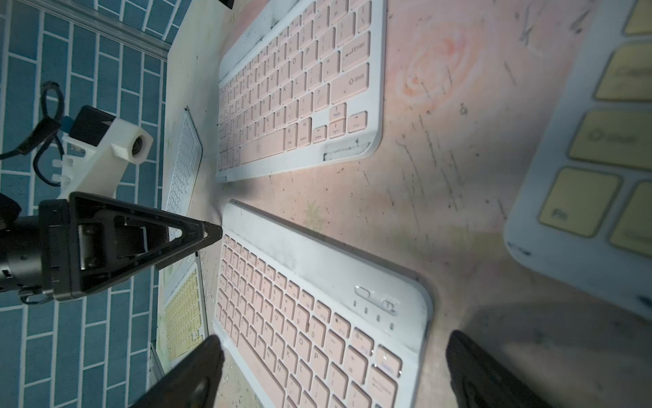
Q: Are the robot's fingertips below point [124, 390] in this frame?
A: Nope.
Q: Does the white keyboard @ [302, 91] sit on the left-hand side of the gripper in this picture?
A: Yep.
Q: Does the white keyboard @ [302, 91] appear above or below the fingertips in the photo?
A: Above.
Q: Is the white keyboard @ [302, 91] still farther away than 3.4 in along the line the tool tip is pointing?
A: Yep.
